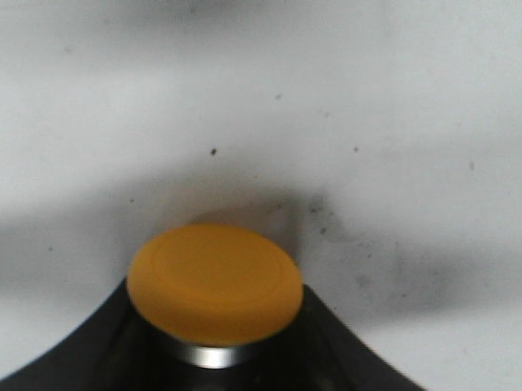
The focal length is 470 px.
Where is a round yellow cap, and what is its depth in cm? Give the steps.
Pixel: (217, 286)
Endpoints: (127, 285), (301, 285)
Apparent size = 301 - 127 = 174 px
Real size ≈ 3.8 cm
Distance from the camera = focal length · real size / apparent size = 470 · 3.8 / 174 = 10.3 cm
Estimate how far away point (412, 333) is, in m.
0.134
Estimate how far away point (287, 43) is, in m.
0.100
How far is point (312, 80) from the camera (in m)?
0.104
